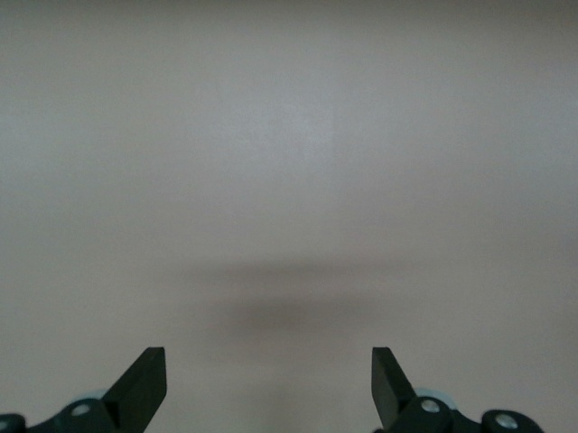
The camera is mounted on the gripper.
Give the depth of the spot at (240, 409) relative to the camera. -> The spot at (240, 409) sits about 65.2cm away.
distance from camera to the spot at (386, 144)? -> About 58.5cm.
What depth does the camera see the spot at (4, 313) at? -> The camera is 63.4cm from the spot at (4, 313).
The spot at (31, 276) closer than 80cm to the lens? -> yes
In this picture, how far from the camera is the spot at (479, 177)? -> I'd say 58.9cm.
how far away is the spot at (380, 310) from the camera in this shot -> The spot at (380, 310) sits about 62.2cm away.
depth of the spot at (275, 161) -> Approximately 59.3cm.
